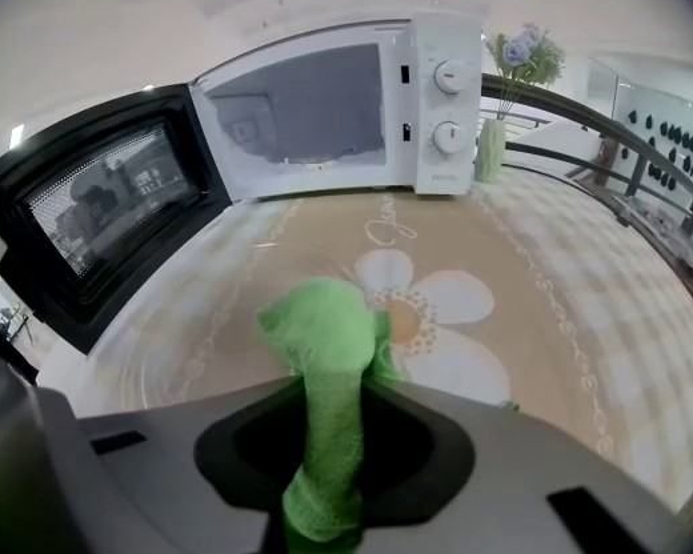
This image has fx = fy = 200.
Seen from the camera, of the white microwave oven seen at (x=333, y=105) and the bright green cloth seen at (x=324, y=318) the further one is the white microwave oven.
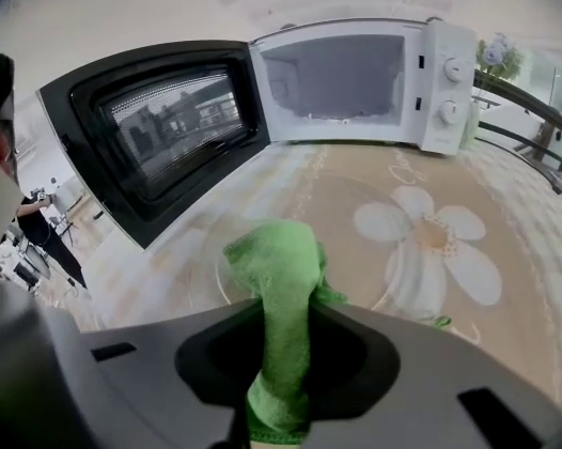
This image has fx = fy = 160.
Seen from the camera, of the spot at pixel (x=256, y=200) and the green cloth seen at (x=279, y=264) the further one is the spot at pixel (x=256, y=200).
